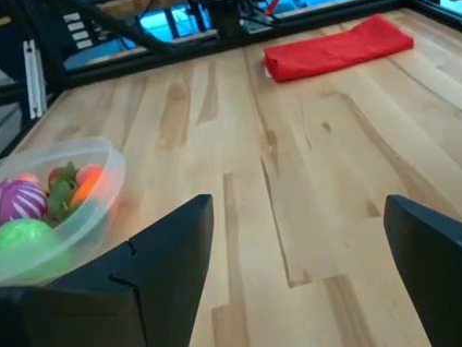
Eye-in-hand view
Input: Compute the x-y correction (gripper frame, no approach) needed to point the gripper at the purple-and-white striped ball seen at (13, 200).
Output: Go 24.9 centimetres to the left and 10.0 centimetres down.
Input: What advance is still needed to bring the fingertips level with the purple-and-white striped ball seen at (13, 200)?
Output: The purple-and-white striped ball seen at (13, 200): 18.6 centimetres.
